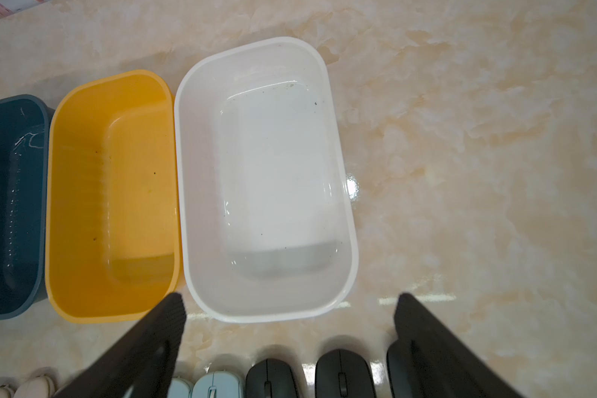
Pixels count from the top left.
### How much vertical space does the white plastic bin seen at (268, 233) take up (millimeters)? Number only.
63

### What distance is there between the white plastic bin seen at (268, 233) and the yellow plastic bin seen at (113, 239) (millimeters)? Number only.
211

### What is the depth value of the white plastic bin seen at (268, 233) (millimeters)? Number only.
292

